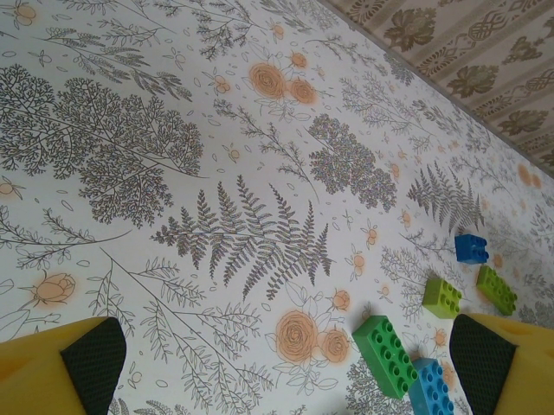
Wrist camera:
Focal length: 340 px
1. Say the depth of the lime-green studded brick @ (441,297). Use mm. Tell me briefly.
Relative to the camera, the lime-green studded brick @ (441,297) sits at a depth of 350 mm.
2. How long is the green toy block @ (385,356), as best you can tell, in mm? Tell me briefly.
Judging from the image, the green toy block @ (385,356) is about 69 mm long.
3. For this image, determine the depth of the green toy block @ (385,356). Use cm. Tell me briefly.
The green toy block @ (385,356) sits 29.3 cm from the camera.
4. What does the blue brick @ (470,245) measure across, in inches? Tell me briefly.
To grasp the blue brick @ (470,245), the gripper must open about 1.3 in.
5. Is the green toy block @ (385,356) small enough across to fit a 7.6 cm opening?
Yes.
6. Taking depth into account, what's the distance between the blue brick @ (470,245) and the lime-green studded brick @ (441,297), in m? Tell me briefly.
distance from the blue brick @ (470,245) to the lime-green studded brick @ (441,297) is roughly 0.094 m
